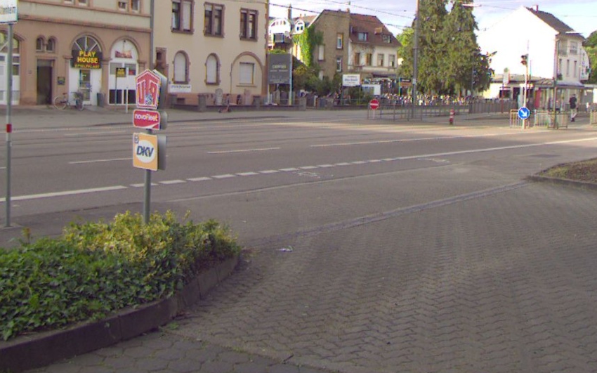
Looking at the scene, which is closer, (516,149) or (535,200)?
(535,200)

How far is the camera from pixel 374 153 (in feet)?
63.3

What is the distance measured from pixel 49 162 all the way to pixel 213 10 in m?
36.0

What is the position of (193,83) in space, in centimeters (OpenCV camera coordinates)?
(-735, -683, 4721)

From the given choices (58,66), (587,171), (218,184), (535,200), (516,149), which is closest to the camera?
(535,200)

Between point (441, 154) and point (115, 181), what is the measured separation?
10.5m

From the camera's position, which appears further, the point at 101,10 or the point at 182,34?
the point at 182,34

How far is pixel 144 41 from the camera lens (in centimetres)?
4303

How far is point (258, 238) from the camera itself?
8296 mm

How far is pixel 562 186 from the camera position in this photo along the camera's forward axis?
42.0 feet

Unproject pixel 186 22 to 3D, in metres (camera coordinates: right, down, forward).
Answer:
(-7.70, -10.82, 46.23)

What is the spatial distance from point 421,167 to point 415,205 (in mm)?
5735

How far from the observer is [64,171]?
1332 cm

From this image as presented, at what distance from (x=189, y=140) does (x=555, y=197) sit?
1169 centimetres

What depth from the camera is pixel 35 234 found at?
7.67 metres

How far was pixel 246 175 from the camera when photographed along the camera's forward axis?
45.8ft

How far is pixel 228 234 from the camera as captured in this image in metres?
8.20

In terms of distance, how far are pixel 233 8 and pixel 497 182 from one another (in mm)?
39216

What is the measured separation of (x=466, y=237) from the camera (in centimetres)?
841

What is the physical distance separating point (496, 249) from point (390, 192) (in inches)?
173

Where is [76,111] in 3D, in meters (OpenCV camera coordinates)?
(-11.24, -3.62, 33.94)

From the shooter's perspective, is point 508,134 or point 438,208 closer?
point 438,208

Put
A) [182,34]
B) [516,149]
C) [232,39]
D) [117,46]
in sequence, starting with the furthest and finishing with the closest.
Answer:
[232,39]
[182,34]
[117,46]
[516,149]
